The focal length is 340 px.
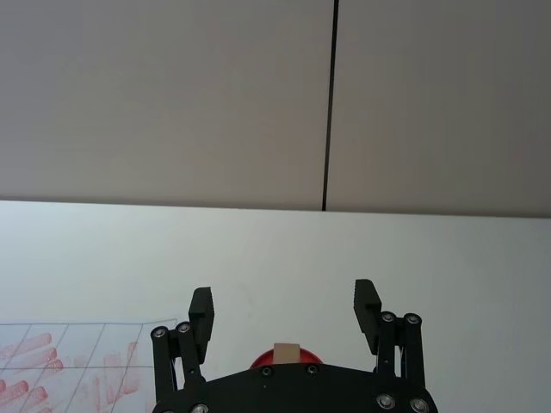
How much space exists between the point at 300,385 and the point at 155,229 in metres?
0.32

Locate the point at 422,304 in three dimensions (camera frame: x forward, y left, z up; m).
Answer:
(0.312, -0.134, -0.091)

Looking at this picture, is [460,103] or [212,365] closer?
[212,365]

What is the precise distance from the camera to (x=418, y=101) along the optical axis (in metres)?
0.36

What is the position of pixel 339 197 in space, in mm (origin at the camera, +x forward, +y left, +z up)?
(425, -78, 12)

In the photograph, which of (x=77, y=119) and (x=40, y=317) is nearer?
(x=40, y=317)

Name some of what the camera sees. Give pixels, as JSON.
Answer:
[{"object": "stamp", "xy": [286, 351]}]

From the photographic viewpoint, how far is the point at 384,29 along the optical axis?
32.8 centimetres

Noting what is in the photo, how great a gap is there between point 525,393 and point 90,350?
0.34 meters

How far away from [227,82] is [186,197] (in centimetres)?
15.7

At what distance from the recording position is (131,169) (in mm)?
422

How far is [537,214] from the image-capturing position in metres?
0.42

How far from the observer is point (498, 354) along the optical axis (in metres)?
0.28

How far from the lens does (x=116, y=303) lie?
12.15 inches

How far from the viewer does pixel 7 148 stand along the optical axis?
1.373ft

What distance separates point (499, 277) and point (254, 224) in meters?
0.26

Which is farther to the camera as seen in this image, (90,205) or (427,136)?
(90,205)

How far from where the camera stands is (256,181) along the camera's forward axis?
42.2 centimetres
